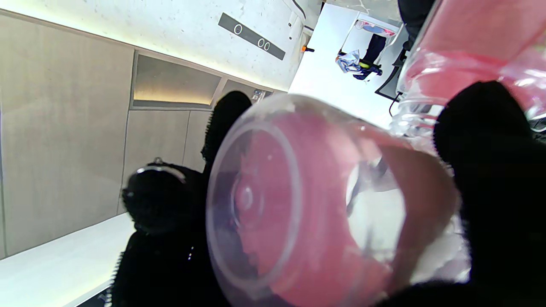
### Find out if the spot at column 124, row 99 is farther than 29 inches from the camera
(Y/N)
N

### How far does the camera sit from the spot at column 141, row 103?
approximately 599 millimetres

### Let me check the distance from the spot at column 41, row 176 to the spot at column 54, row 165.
approximately 29 millimetres

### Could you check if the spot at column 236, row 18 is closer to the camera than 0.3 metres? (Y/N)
N

